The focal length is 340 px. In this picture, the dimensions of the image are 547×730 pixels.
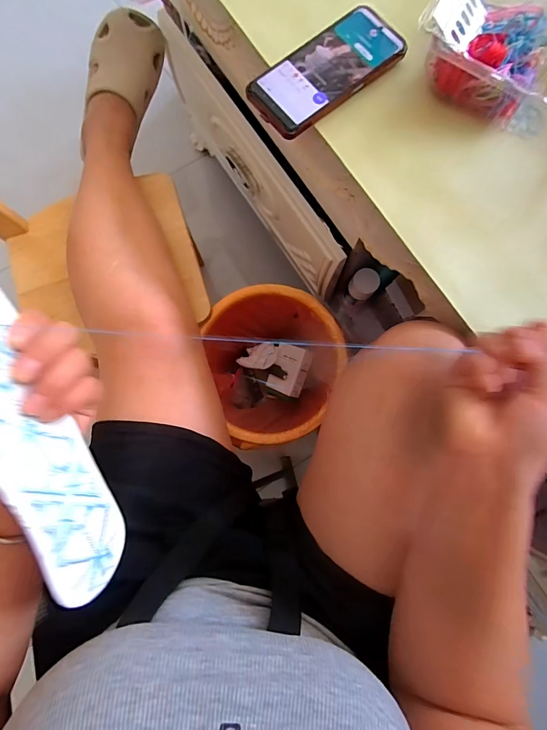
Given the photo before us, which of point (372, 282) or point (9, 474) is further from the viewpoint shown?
point (372, 282)

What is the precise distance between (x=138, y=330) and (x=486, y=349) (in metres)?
0.364

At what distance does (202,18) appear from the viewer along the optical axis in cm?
44.3

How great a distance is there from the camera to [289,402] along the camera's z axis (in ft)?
2.259

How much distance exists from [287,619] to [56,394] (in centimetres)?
26.1

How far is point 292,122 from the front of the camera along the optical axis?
34.5 centimetres

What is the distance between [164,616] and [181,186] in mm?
1083

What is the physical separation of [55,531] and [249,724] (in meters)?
0.165

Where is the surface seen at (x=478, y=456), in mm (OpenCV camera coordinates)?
(141, 63, 235)

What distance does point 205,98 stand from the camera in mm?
654

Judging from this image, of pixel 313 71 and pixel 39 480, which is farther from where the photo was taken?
pixel 313 71

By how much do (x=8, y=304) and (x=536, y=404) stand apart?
0.356m

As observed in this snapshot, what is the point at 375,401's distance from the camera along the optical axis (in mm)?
333

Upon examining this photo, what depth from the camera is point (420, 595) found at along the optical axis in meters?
0.277

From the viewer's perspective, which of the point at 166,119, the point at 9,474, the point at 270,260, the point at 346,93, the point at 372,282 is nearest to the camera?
the point at 9,474

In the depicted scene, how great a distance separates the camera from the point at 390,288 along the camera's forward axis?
0.538m

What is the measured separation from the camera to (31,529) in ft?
0.677

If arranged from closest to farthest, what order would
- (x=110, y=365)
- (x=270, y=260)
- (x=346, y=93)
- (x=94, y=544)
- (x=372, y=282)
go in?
1. (x=94, y=544)
2. (x=346, y=93)
3. (x=110, y=365)
4. (x=372, y=282)
5. (x=270, y=260)

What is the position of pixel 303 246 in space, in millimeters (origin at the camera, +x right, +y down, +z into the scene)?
(54, -212, 609)

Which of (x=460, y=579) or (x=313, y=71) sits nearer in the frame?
(x=460, y=579)

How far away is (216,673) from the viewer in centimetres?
21.8

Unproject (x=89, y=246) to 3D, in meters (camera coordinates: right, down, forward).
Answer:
(-0.246, -0.158, 0.455)

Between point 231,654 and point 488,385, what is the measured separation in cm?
25.6
